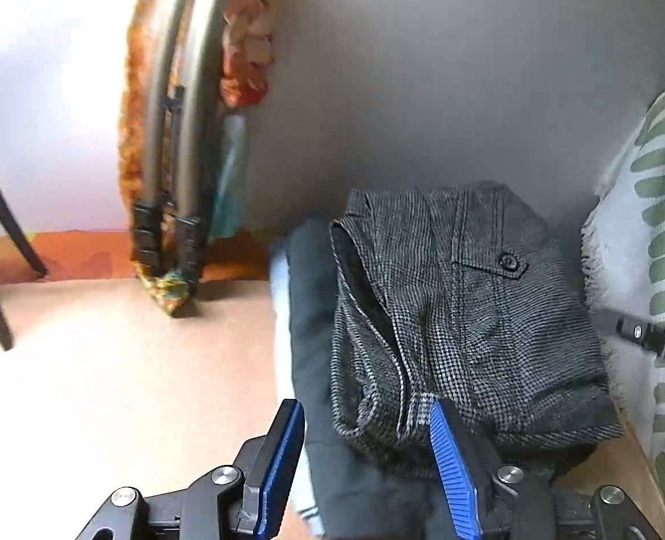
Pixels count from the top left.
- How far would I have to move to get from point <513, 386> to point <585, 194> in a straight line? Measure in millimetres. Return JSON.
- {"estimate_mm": 437}
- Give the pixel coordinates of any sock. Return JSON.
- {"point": null}
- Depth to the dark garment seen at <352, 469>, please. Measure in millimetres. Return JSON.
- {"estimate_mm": 155}
